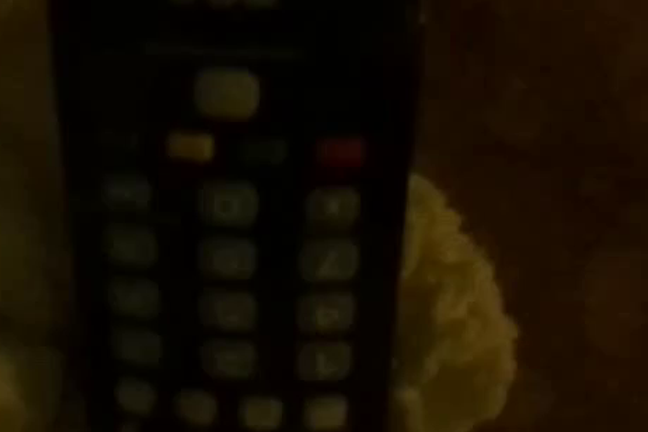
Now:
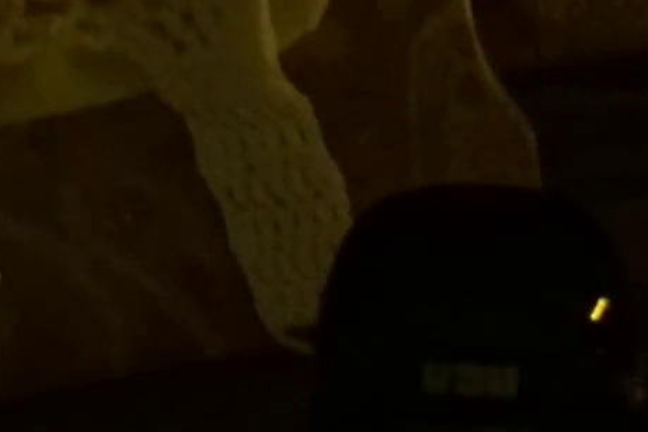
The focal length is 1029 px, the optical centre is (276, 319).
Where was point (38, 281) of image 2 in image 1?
out of view
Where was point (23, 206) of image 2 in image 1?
out of view
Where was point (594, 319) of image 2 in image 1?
moved
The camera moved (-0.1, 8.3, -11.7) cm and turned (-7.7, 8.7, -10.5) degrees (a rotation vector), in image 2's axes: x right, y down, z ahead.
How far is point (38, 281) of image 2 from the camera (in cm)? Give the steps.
Same point in image 1: out of view, so can't triangulate
Depth by eye ≈ 38.4 cm
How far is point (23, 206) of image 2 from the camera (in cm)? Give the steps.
Same point in image 1: out of view, so can't triangulate
Depth by eye ≈ 36.7 cm
